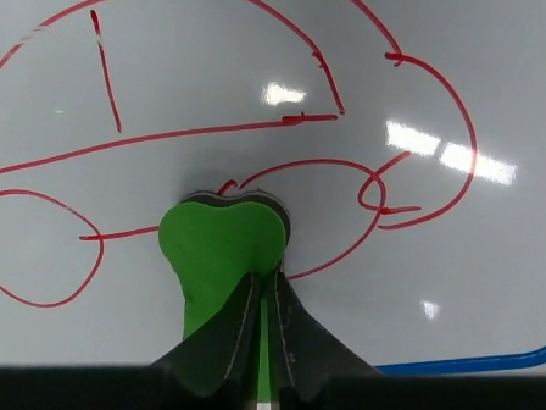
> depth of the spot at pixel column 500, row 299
163 mm
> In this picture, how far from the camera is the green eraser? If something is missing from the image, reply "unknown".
153 mm
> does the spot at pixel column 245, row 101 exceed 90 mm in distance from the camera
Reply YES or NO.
YES
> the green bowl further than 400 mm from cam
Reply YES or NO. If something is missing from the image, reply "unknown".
unknown
